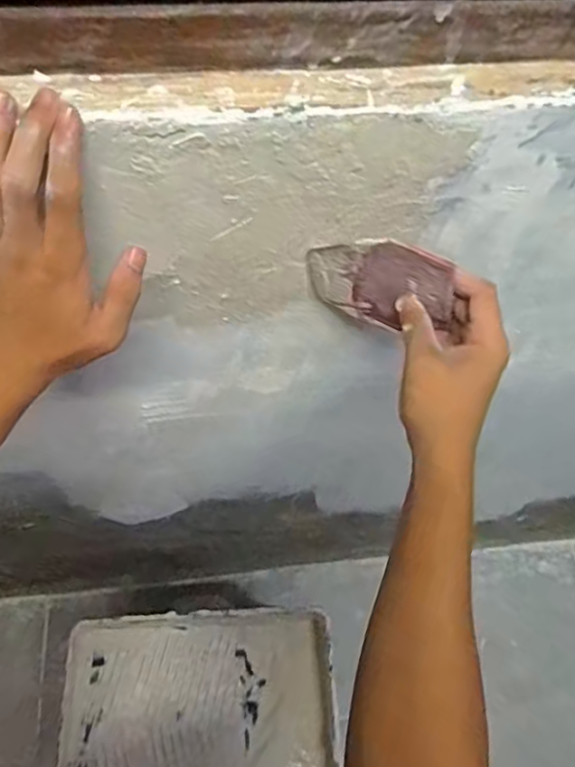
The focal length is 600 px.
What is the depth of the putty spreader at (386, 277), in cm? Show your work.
Edges: (306, 262), (468, 309)
True span ≈ 11.9 cm
Span in pixels = √((468 - 306)² + (309 - 262)²) = 169 px
Distance from the camera = focal length × true span / span in pixels = 600 × 11.9 / 169 = 42.2 cm
